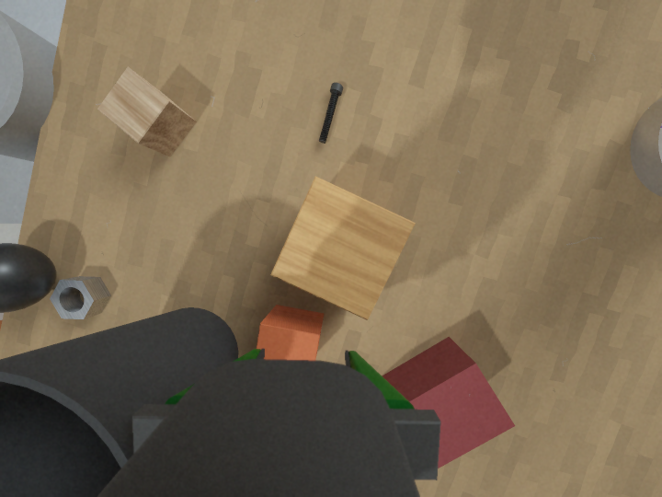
The bolt at x=330, y=111 — depth?
[a] 53 cm [b] 24 cm [c] 17 cm [d] 36 cm
c

The surface at x=183, y=107 is how far from the camera?
[a] 18 cm [b] 25 cm
a

Check if the cup at x=99, y=396 is closer to camera than the ball at x=24, y=276.
[a] Yes [b] No
a

distance camera the nut at x=73, y=300
[a] 18 cm [b] 6 cm [c] 10 cm
a

